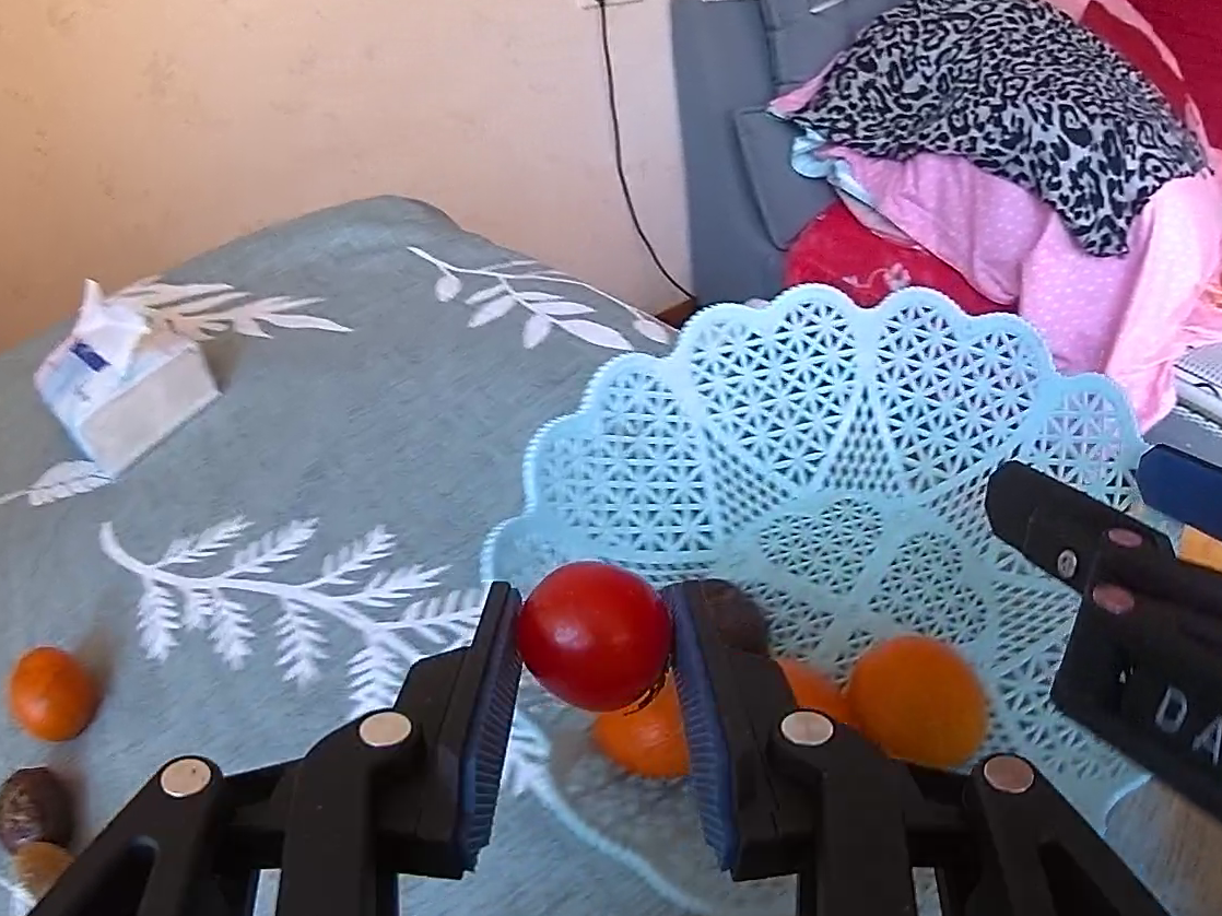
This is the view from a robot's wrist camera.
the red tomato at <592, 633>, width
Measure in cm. I'd say 2.7 cm.
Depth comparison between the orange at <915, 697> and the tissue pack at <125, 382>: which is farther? Looks like the tissue pack.
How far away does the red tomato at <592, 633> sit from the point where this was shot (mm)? The red tomato at <592, 633> sits about 107 mm away.
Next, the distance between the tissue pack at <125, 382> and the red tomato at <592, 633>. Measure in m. About 0.340 m.
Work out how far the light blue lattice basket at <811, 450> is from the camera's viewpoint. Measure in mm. The depth is 252 mm.
